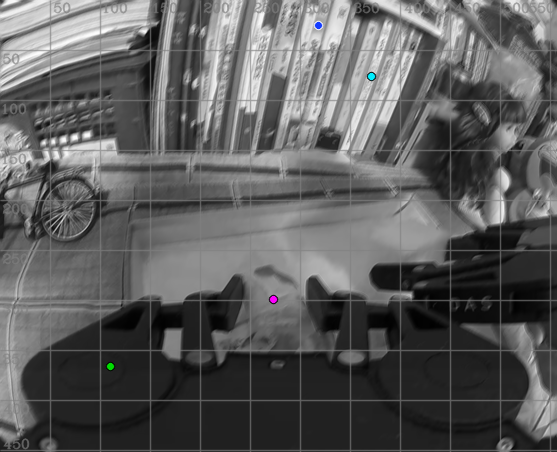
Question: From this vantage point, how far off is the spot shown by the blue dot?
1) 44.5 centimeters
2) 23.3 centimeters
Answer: 2

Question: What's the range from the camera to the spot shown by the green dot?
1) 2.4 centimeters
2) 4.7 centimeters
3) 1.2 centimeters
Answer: 2

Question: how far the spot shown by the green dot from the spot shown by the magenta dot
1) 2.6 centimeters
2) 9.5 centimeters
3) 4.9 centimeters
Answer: 2

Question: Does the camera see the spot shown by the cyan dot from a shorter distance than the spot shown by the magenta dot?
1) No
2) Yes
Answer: 1

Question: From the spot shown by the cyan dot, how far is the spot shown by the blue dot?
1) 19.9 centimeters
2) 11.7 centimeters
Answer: 2

